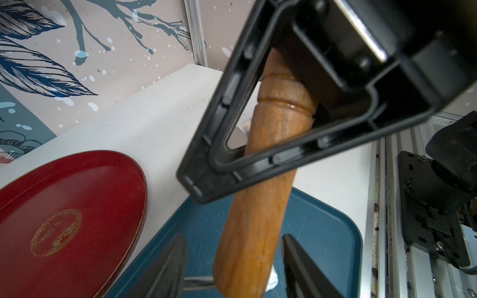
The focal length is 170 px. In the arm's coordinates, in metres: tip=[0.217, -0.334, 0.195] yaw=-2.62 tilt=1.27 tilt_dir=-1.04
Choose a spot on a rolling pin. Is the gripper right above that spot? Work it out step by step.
Rolling pin: pixel (258, 206)
Going straight down, the gripper lands at: (235, 240)
Offset right in the image: about 0.010 m
Offset up in the image: about 0.000 m
Image right, in the arm's axes = (cos(yaw), sin(yaw)) = (cos(-2.62), sin(-2.62)) = (-0.867, -0.498)
Image up, in the arm's axes = (-sin(yaw), cos(yaw)) = (0.498, -0.867)
Move = offset right * image right + offset up * image up = 0.010 * (-0.867, -0.498) + 0.000 * (0.498, -0.867) = (-0.009, -0.005) m
Target = tip + move = (0.217, -0.334) + (-0.009, -0.005) = (0.208, -0.339) m
Length of the move = sqrt((-0.009)^2 + (-0.005)^2) = 0.010 m
Lined up (within 0.02 m)? 0.010 < 0.02, so yes
